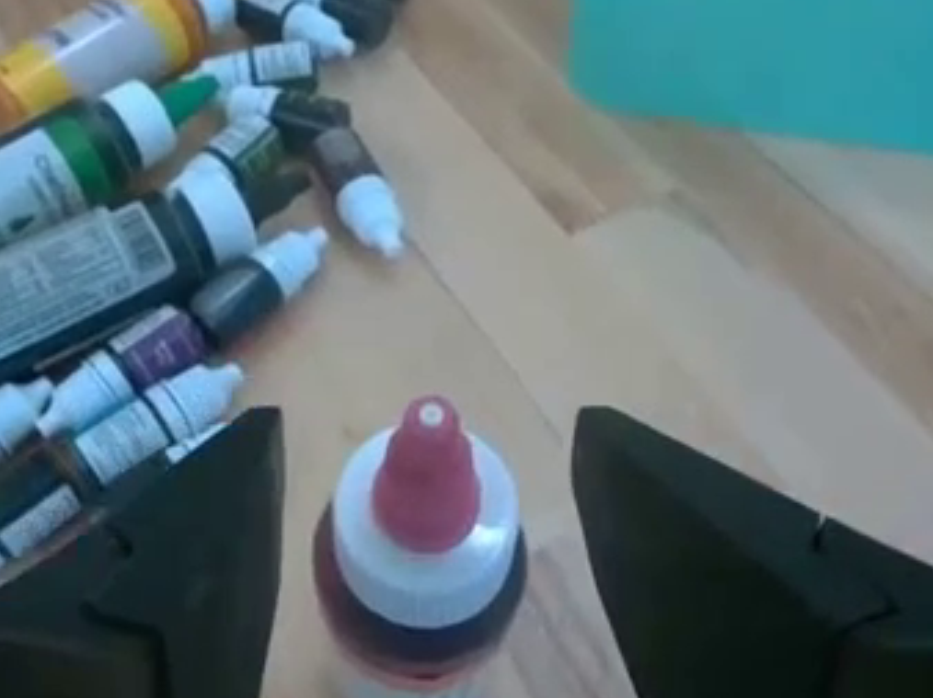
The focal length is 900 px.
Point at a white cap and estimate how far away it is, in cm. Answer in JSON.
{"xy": [371, 213], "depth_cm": 27.0}
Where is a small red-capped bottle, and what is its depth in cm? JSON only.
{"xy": [418, 542], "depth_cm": 12.9}
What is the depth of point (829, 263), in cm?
27.3
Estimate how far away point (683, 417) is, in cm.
24.2
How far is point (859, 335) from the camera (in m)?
0.256
